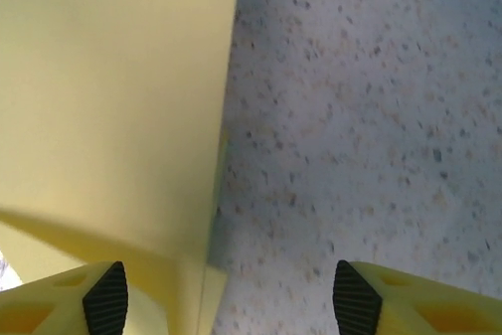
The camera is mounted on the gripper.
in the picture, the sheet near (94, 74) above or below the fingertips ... Above.
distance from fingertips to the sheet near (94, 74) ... 75 mm.
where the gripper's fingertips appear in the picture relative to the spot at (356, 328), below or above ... Above.
